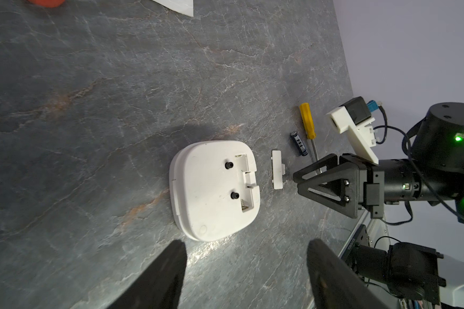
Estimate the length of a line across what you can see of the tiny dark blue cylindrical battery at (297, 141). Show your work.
Actual span ≈ 4.9 cm
Edge pixels: (292, 132), (305, 155)
Span in the image = √((305 - 292)² + (155 - 132)²) = 26 px
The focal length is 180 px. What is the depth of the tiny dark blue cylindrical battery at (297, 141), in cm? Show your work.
Depth = focal length × actual span / span in the image = 180 × 4.9 / 26 = 33.9 cm
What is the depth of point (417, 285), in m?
0.31
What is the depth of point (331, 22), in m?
0.54
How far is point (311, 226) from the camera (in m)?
0.33
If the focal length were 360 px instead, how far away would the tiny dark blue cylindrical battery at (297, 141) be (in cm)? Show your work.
Depth = focal length × actual span / span in the image = 360 × 4.9 / 26 = 67.8 cm
